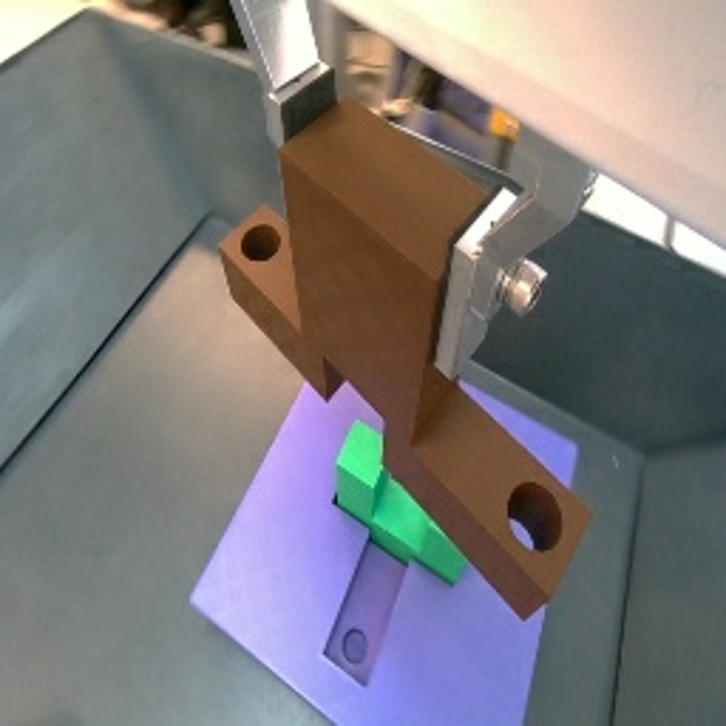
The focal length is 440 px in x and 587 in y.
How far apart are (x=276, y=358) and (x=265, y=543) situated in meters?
0.173

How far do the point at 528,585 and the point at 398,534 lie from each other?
7.26 inches

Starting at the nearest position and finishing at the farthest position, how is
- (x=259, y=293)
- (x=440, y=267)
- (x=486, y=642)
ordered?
(x=440, y=267) < (x=259, y=293) < (x=486, y=642)

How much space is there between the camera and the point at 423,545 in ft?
1.028

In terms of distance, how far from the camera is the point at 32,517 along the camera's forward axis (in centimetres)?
39.3

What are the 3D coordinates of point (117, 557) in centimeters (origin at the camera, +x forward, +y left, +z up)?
(38.0, 20.6, -12.7)

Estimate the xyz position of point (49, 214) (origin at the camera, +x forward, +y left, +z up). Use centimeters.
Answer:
(44.8, 31.2, 11.4)

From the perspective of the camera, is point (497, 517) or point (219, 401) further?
point (219, 401)

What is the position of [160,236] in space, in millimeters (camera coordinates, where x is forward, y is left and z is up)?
(517, 229, 111)

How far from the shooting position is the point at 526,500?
0.574ft

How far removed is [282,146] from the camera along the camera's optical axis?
136 mm

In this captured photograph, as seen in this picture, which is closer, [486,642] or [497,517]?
[497,517]

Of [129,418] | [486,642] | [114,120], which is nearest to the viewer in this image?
[486,642]

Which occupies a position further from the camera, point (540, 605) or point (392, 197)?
point (540, 605)

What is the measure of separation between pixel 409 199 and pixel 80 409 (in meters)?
0.437

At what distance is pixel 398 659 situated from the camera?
303mm

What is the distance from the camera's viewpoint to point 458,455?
0.169m

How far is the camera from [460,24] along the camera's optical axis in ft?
0.237

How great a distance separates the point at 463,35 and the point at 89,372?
19.28 inches

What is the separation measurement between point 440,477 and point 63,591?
36.0 cm

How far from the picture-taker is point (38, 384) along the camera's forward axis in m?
0.431

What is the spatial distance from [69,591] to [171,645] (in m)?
0.097

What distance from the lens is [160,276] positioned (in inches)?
20.36
